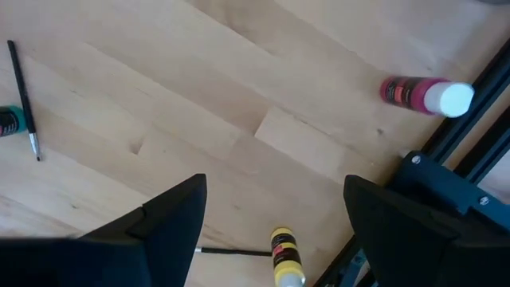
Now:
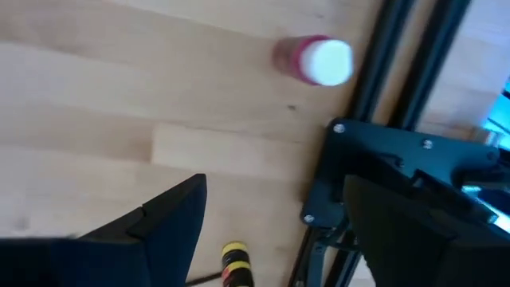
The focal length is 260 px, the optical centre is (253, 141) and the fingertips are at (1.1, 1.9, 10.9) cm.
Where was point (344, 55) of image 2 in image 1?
[469, 96]
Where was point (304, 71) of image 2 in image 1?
[427, 101]
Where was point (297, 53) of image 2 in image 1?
[424, 88]
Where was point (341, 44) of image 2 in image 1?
[468, 88]
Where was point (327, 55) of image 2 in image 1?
[455, 93]
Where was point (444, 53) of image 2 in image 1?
out of view
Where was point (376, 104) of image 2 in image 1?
[451, 152]
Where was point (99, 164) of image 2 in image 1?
[215, 122]
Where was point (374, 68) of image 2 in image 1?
[460, 122]
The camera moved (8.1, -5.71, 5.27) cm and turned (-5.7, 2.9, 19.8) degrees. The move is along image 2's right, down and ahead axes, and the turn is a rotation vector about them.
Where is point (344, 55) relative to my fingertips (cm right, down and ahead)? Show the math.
Same point in image 1: (469, 96)
Lens distortion: small
With the camera's turn undone = (469, 96) rotated by (5.7, -2.9, -19.8) degrees = (423, 3)
Shift in x = 423 - 344 = 79 px
Pixels from centre = 423 - 253 = 170 px
Depth = (focal length * move right - pixels from centre * move ahead) / shift = (260 * 8.1 - 170 * 5.27) / 79 = (2106 - 895.9) / 79 = 1210.1 / 79 = 15.3 cm
Right of the camera = (x - centre x) * depth / focal length = (344 - 253) * 15.3 / 260 = 5.4 cm
Down from the camera = (y - centre y) * depth / focal length = (55 - 141) * 15.3 / 260 = -5.1 cm
From the fingertips = (right, down, depth) - fingertips = (5.4, -5.1, 15.3) - (1.1, 1.9, 10.9) = (4.3, -7.0, 4.4) cm
Would closing now pinch that exact spot? no
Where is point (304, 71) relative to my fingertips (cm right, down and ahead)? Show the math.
Same point in image 1: (427, 101)
Lens distortion: small
With the camera's turn undone = (427, 101) rotated by (5.7, -2.9, -19.8) degrees = (386, 21)
Shift in x = 386 - 304 = 82 px
Pixels from centre = 386 - 253 = 133 px
Depth = (focal length * move right - pixels from centre * move ahead) / shift = (260 * 8.1 - 133 * 5.27) / 82 = (2106 - 700.91) / 82 = 1405.09 / 82 = 17.1 cm
Right of the camera = (x - centre x) * depth / focal length = (304 - 253) * 17.1 / 260 = 3.4 cm
Down from the camera = (y - centre y) * depth / focal length = (71 - 141) * 17.1 / 260 = -4.6 cm
From the fingertips = (right, down, depth) - fingertips = (3.4, -4.6, 17.1) - (1.1, 1.9, 10.9) = (2.3, -6.5, 6.2) cm
Would closing now pinch that exact spot? no
